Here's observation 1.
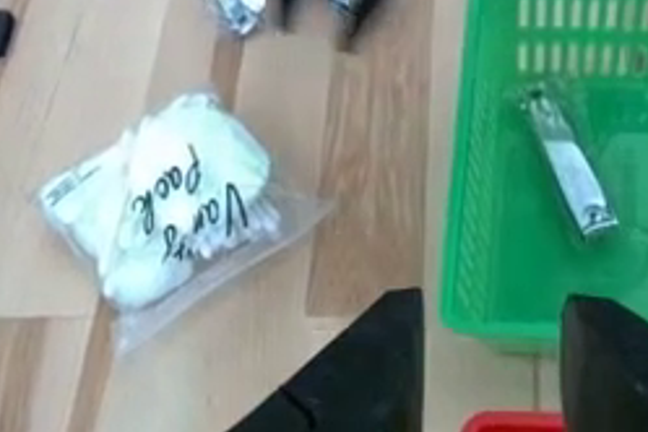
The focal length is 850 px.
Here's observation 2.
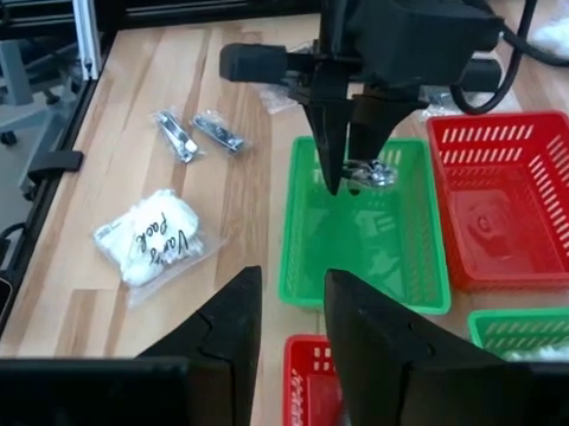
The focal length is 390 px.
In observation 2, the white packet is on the left.
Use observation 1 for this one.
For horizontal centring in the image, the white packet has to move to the right.
